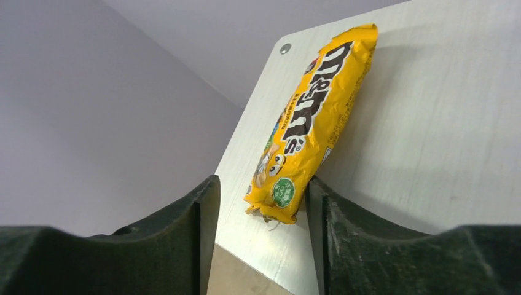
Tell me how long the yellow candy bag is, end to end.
about 0.127m

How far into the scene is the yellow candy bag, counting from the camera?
about 0.146m

